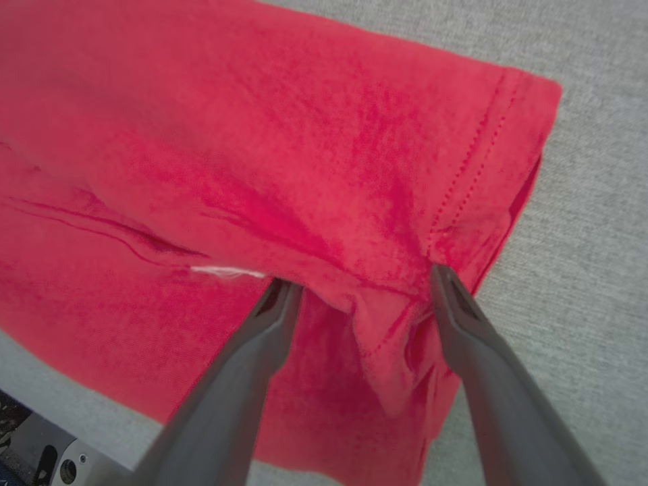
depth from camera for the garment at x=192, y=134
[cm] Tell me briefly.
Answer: 11.9 centimetres from the camera.
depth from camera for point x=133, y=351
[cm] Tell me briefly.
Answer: 14.0 centimetres from the camera.
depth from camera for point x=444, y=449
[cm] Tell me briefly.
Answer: 10.9 centimetres from the camera.
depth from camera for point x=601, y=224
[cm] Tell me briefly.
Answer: 9.7 centimetres from the camera.
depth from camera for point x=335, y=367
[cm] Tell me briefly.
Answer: 11.6 centimetres from the camera.
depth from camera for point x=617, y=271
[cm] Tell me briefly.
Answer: 9.5 centimetres from the camera.
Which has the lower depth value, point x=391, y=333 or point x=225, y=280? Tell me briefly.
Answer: That's point x=391, y=333.
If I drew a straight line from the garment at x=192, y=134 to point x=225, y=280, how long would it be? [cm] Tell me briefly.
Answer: Approximately 5.4 centimetres.
